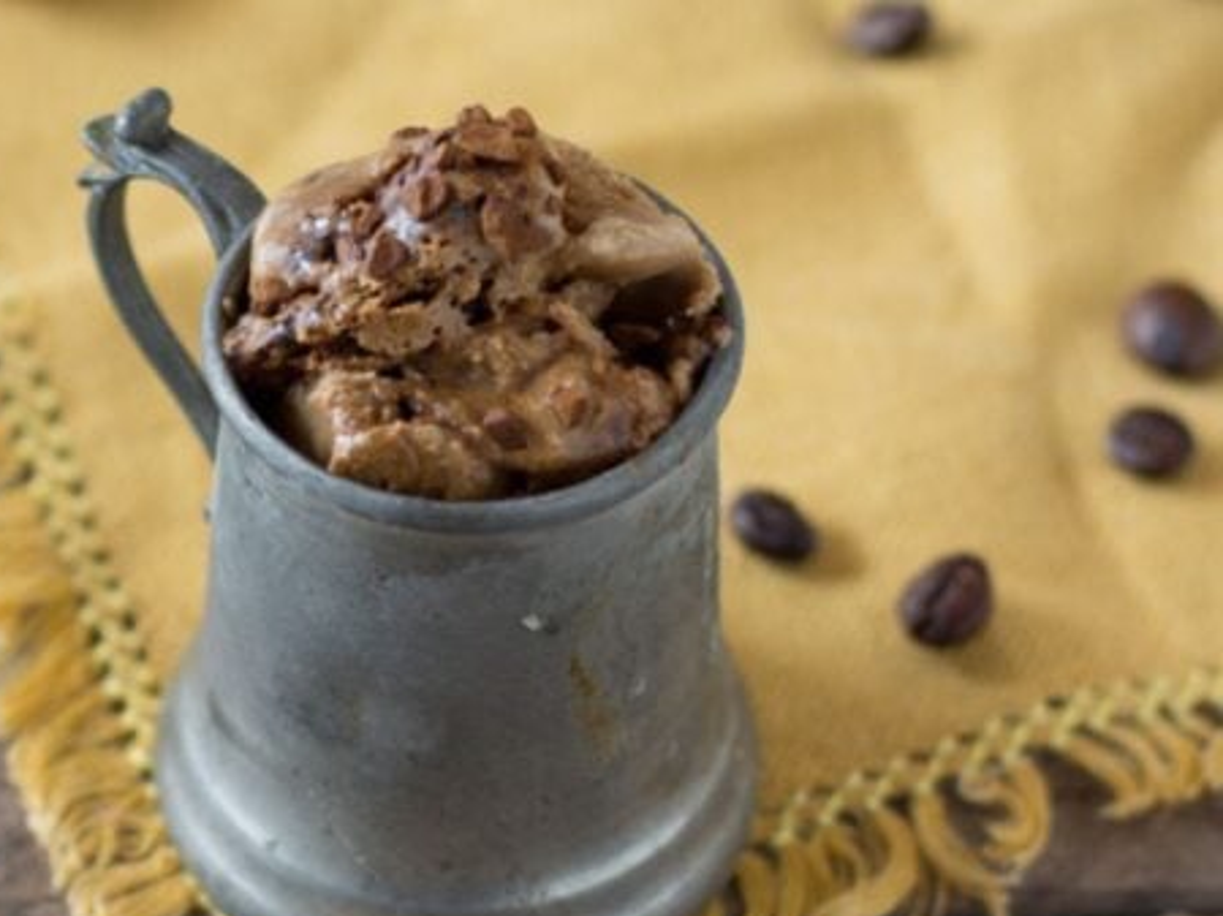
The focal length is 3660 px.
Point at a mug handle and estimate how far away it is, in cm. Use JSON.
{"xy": [112, 232], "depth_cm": 46.0}
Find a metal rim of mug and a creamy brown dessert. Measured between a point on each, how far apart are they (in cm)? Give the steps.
Metal rim of mug: pixel (474, 512), depth ≈ 41.2 cm
Creamy brown dessert: pixel (471, 313), depth ≈ 42.2 cm
Gap in the image plane ≈ 2.3 cm
Depth gap = 42.2 − 41.2 = 1.0 cm
Total distance = √(gap in the image plane² + depth gap²) = √(2.3² + 1.0²) = 2.5 cm
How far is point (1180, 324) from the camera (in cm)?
54.9
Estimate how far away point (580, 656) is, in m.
0.439
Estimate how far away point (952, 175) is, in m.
0.581
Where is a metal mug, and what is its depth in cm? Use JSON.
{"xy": [433, 670], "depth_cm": 43.6}
